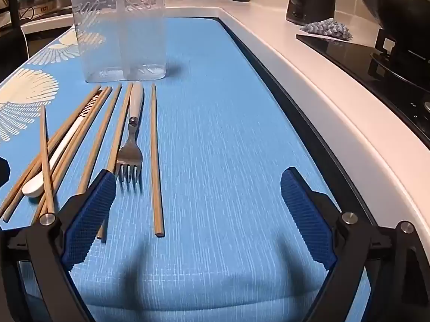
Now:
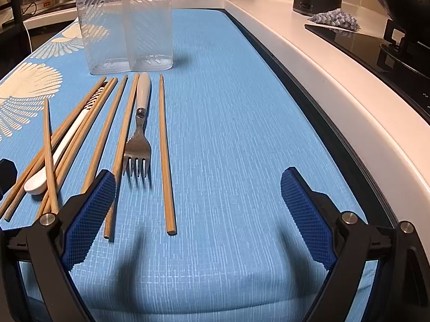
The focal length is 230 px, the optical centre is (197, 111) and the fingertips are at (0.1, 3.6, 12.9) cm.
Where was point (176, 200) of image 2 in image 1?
[164, 205]
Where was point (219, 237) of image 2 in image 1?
[204, 239]
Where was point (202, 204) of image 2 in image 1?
[189, 209]
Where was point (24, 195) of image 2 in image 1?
[21, 198]
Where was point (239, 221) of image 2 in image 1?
[223, 225]
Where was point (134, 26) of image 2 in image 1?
[128, 34]
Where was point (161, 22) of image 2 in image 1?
[155, 31]
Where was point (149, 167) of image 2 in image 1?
[140, 173]
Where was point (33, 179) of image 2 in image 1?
[30, 183]
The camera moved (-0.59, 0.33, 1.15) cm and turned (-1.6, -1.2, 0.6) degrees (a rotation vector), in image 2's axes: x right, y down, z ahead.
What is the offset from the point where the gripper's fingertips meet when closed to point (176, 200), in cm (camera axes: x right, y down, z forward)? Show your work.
Same point in image 1: (164, 205)
Lens distortion: small
Corrected for the turn = (164, 205) rotated by (1.6, 1.2, -0.6) degrees = (170, 198)
Parallax in x = 170 - 176 = -6 px, too small to triangulate
Depth ≈ 16.5 cm
Right of the camera ≈ -1.6 cm
Down from the camera ≈ 6.8 cm
From the fingertips = (right, down, depth) - fingertips = (-1.6, 6.8, 16.5) - (0.1, 3.6, 12.9) = (-1.7, 3.2, 3.6) cm
Would closing now pinch that exact spot? no
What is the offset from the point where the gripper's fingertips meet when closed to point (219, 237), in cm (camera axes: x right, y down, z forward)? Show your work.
Same point in image 1: (204, 239)
Lens distortion: too large to triangulate
Depth ≈ 13.9 cm
Right of the camera ≈ 1.5 cm
Down from the camera ≈ 8.6 cm
From the fingertips = (right, down, depth) - fingertips = (1.5, 8.6, 13.9) - (0.1, 3.6, 12.9) = (1.4, 5.0, 1.0) cm
Would closing now pinch that exact spot? no
